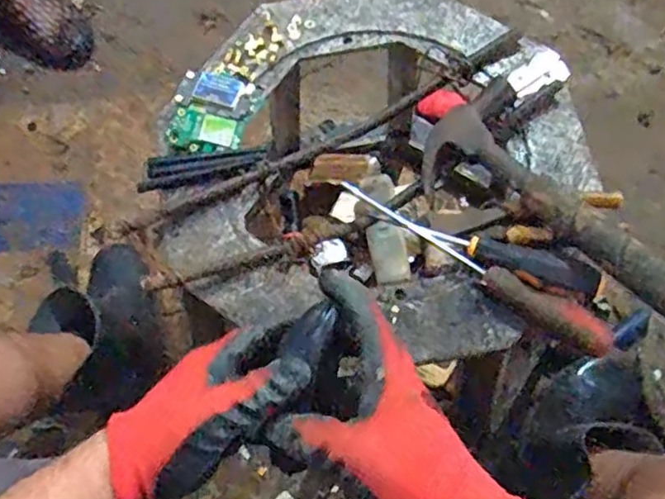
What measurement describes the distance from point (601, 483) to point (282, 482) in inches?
15.57

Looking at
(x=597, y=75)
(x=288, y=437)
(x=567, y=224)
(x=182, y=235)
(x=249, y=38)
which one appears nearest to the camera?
(x=288, y=437)

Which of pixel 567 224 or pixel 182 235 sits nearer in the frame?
pixel 567 224

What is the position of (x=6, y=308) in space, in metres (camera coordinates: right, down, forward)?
(-0.462, 0.084, 0.902)

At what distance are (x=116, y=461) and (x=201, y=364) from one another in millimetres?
74

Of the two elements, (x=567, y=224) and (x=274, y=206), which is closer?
(x=567, y=224)

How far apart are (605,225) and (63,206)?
788 mm

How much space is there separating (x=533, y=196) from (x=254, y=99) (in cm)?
27.8

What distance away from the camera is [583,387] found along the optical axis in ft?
2.592

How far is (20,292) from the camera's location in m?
0.914

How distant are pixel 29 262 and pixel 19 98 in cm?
28.6

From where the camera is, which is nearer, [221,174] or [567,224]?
[567,224]

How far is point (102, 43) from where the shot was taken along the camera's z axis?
108.9cm

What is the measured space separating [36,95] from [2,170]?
0.148 m

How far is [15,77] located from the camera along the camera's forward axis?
3.467ft

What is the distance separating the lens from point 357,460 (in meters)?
0.351

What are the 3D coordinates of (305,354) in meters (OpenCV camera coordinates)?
(-0.017, 0.066, 0.398)

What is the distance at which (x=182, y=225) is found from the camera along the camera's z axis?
0.565 metres

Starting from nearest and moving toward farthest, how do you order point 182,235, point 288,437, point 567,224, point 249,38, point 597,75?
1. point 288,437
2. point 567,224
3. point 182,235
4. point 249,38
5. point 597,75

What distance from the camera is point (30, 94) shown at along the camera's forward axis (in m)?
1.039

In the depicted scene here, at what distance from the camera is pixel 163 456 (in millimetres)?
374

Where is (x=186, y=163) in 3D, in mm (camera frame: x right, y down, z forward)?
(-134, -79, 582)

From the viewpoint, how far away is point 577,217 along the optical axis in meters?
0.491
